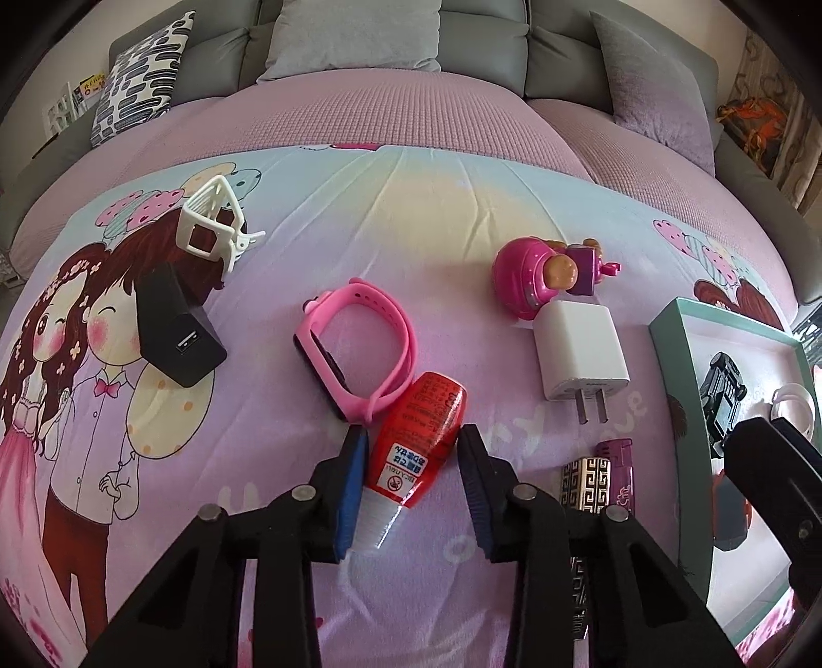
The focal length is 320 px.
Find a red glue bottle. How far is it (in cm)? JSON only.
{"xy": [417, 434], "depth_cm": 11.2}
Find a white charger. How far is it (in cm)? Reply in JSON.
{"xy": [575, 335], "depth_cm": 12.9}
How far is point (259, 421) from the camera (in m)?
0.127
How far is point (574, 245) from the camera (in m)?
0.146
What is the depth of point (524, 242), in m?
0.140
